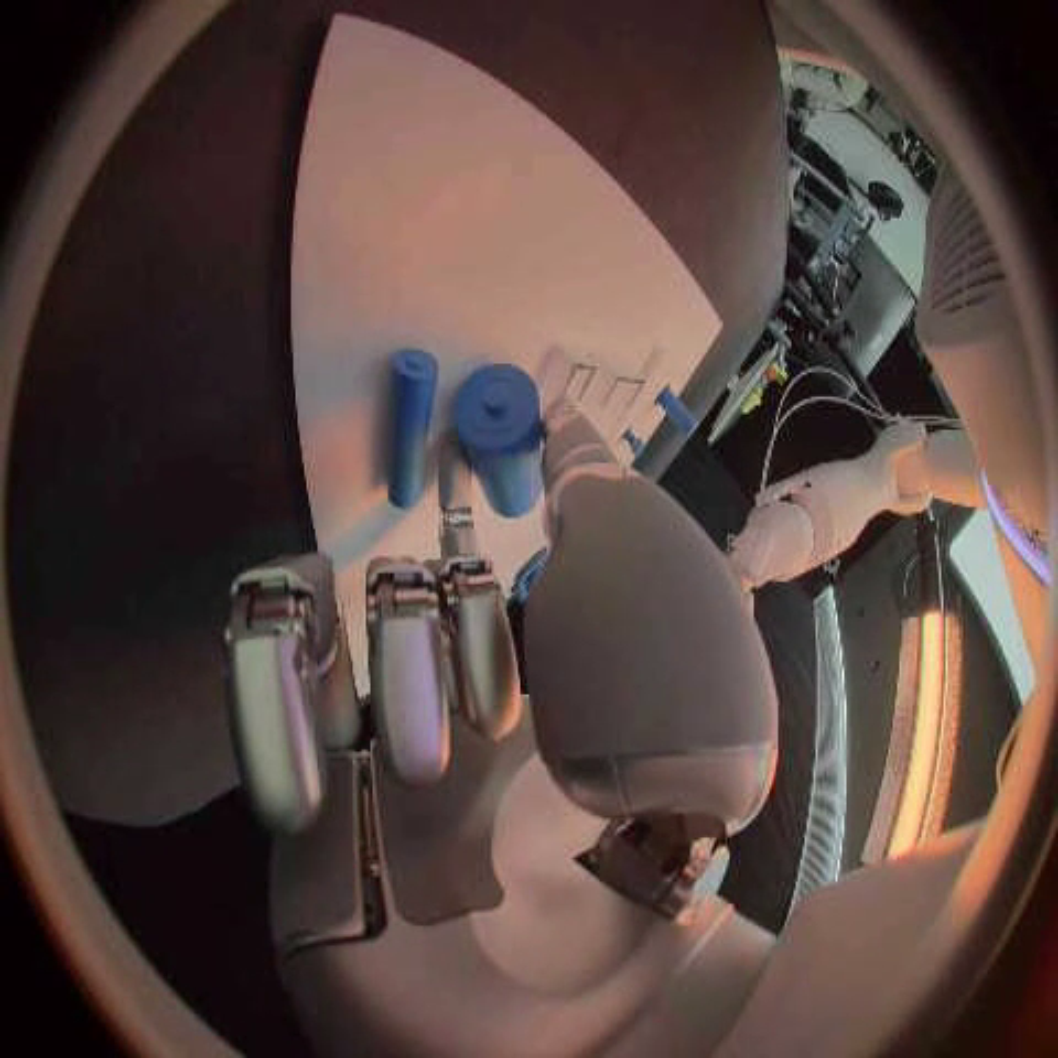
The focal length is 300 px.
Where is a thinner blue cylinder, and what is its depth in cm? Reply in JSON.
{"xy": [413, 373], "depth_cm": 7.7}
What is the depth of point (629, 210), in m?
0.09
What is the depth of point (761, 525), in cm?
32.6
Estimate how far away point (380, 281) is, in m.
0.06
